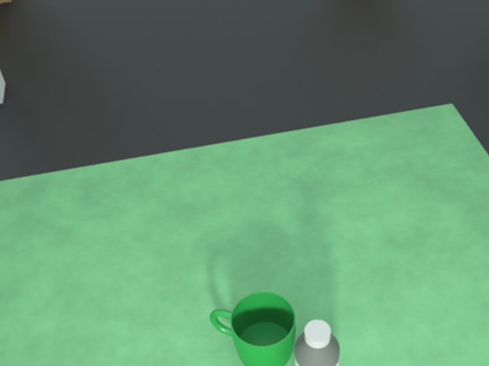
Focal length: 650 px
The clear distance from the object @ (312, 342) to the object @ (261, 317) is 0.015m.
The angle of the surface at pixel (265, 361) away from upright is 3 degrees.
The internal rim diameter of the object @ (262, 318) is 0.080m.
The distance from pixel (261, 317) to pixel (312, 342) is 0.157m.
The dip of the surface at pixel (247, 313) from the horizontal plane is 87 degrees.
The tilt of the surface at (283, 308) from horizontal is 88 degrees.
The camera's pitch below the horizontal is 44 degrees.
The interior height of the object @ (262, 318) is 0.062m.
